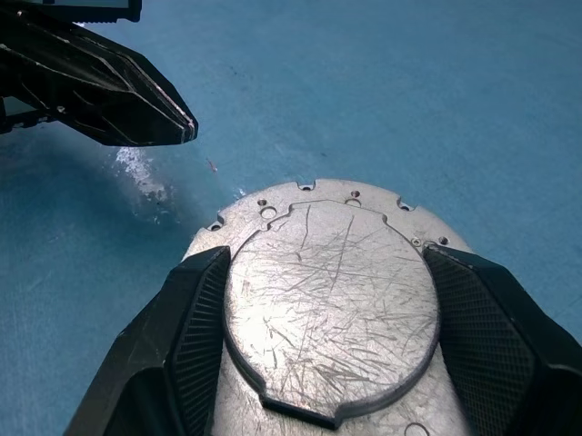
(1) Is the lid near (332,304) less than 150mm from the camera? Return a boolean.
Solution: True
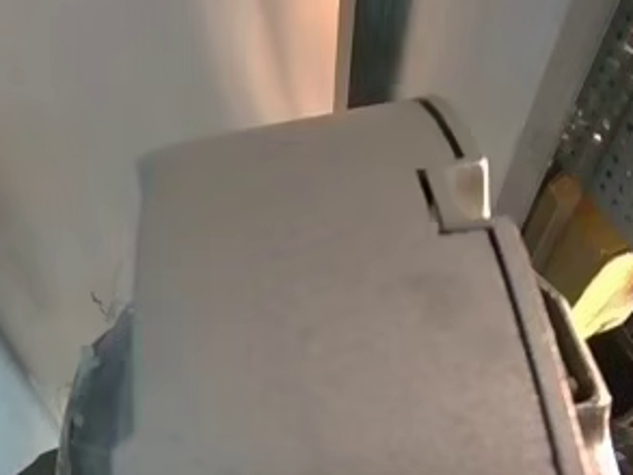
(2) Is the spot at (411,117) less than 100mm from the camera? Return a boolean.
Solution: True
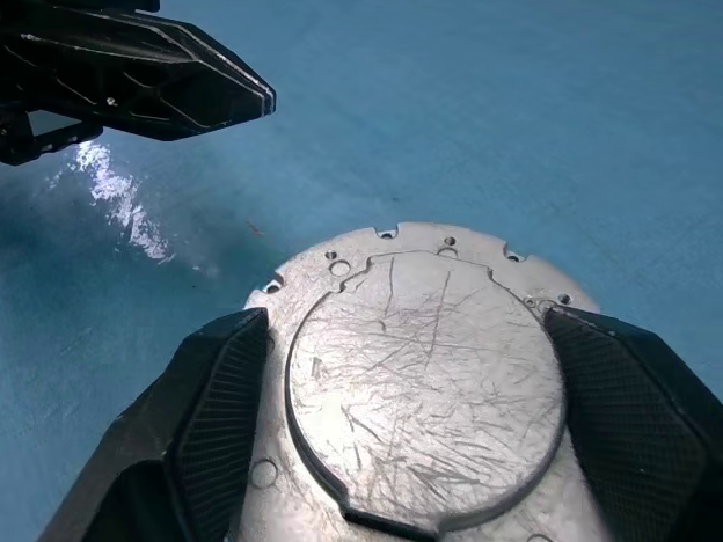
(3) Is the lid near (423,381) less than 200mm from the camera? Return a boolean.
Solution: True
